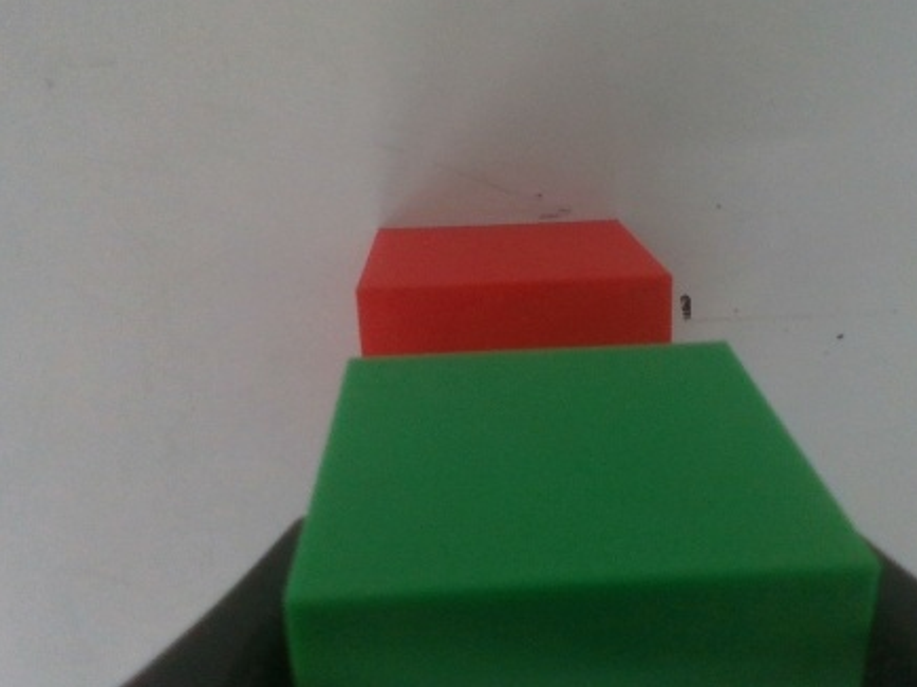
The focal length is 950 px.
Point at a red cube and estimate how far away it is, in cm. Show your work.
Location: (512, 286)
Edges: (357, 293), (669, 281)
Size in the image = √((669 − 357)² + (293 − 281)²) = 312 px
Actual size ≈ 5.1 cm
Distance from the camera = focal length × actual size ÷ size in the image = 950 × 5.1 ÷ 312 = 15.5 cm
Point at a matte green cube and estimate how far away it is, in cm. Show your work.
Location: (584, 554)
Edges: (303, 532), (852, 532)
Size in the image = 852 − 303 = 549 px
Actual size ≈ 5.3 cm
Distance from the camera = focal length × actual size ÷ size in the image = 950 × 5.3 ÷ 549 = 9.2 cm
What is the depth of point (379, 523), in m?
0.089
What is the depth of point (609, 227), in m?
0.185
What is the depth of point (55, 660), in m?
0.207
